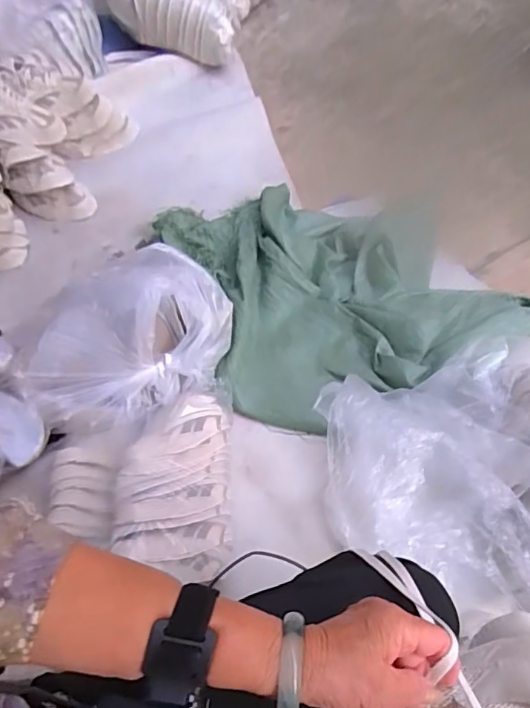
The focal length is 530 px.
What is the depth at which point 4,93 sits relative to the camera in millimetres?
1372

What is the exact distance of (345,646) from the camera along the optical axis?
0.271 m

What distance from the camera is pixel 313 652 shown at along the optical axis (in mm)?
269

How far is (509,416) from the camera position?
0.793 m

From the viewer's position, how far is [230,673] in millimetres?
264

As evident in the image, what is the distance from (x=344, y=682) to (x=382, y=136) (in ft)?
4.886

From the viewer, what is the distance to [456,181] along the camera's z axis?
1396 mm

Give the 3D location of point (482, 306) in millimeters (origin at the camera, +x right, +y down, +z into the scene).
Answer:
(433, -77, 1062)

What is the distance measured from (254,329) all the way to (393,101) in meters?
0.846

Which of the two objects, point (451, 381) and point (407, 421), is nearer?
point (407, 421)

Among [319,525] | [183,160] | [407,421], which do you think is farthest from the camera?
[183,160]

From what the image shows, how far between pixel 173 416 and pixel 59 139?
2.845ft

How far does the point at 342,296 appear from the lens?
1.150 m

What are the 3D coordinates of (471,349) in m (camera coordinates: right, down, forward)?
(0.340, 0.004, 0.860)

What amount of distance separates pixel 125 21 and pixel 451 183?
1022 mm

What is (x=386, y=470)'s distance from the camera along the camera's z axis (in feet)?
2.238

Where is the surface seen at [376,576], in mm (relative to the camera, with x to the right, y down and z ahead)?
(89, 177, 383)

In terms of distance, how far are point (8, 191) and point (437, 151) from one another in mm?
1020

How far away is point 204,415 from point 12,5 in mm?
1392

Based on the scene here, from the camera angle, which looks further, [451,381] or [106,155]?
[106,155]

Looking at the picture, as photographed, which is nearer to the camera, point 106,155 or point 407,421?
point 407,421

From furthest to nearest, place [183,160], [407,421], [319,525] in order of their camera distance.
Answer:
[183,160] → [319,525] → [407,421]

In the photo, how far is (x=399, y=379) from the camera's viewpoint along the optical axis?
3.018ft
